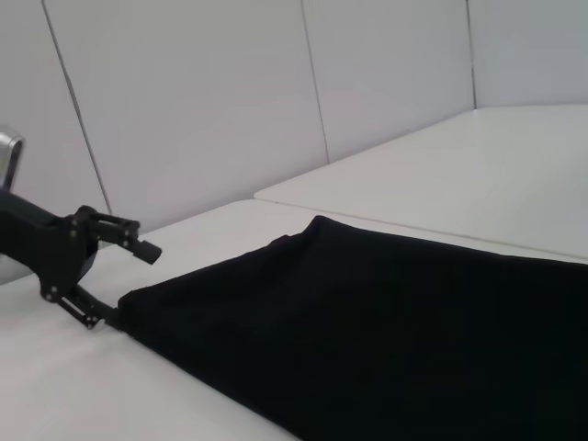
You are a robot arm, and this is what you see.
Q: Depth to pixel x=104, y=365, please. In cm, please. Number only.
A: 43.7
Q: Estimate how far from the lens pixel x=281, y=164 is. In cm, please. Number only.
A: 92.6
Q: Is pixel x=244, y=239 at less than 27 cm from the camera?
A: Nope.
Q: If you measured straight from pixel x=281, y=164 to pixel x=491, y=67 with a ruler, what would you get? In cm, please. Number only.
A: 48.2
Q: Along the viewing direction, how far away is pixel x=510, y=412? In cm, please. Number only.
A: 29.6
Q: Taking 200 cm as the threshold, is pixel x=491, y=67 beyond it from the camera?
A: Nope.
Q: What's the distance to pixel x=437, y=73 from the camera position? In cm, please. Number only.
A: 108.9
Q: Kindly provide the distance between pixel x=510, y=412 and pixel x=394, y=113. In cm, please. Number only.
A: 81.5
